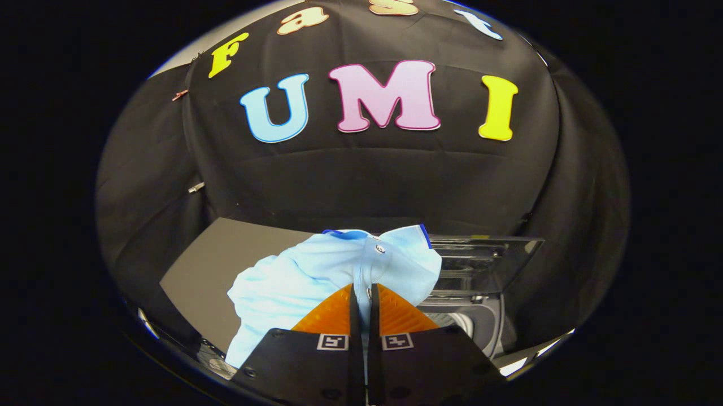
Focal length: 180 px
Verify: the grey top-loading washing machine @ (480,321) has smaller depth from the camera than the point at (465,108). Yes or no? yes
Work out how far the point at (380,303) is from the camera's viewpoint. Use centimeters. 10.7 centimeters
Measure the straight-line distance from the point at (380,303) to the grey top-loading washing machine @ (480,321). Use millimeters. 459 millimeters
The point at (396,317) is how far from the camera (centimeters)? 8.9 centimeters
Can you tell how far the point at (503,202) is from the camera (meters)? 0.680 meters
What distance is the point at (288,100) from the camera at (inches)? 20.9 inches
